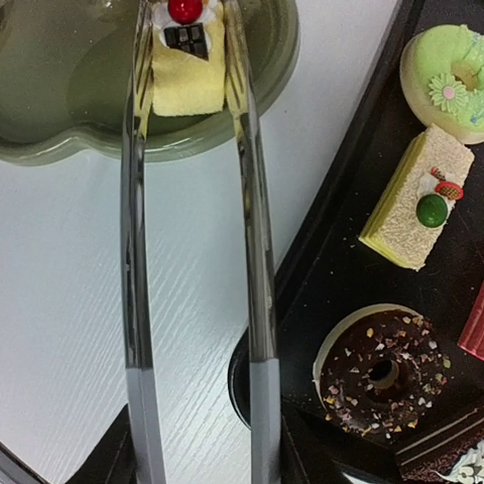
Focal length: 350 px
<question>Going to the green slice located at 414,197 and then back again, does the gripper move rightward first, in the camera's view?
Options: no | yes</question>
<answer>yes</answer>
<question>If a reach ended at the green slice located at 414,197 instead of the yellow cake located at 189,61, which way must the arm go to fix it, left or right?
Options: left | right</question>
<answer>left</answer>
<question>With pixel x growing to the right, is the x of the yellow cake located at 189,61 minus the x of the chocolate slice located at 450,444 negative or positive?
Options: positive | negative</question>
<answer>negative</answer>
